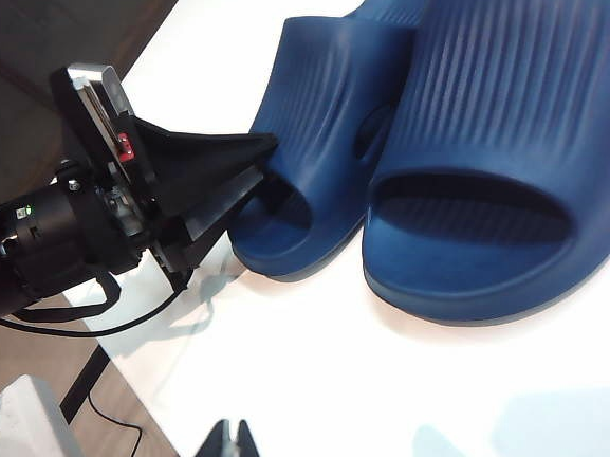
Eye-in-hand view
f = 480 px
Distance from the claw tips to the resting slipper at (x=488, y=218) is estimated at seventeen centimetres.
